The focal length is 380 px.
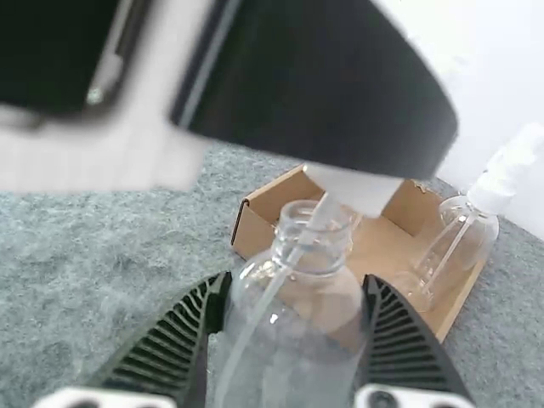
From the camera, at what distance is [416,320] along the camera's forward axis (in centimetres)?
10.0

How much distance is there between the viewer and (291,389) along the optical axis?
108 mm

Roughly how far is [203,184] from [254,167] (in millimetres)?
58

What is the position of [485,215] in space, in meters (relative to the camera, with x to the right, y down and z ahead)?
(0.135, 0.008, 0.242)

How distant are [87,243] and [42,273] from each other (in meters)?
0.03

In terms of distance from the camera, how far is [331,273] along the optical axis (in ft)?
0.34

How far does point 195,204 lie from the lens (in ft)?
1.06

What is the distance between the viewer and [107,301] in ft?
0.81

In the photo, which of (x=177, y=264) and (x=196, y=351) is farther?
(x=177, y=264)

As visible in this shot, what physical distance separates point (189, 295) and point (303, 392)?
42 millimetres

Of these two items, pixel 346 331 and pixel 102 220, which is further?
pixel 102 220

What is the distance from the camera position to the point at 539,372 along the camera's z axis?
0.28 m

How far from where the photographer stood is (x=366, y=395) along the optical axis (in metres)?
0.07

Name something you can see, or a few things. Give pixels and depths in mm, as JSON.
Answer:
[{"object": "bottle", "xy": [297, 318], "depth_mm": 104}]

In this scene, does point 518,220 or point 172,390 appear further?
point 518,220

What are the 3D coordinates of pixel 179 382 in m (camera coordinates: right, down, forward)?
(-0.019, 0.039, 0.083)

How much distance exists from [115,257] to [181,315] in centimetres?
19.0

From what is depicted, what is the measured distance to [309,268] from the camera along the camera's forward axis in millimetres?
103
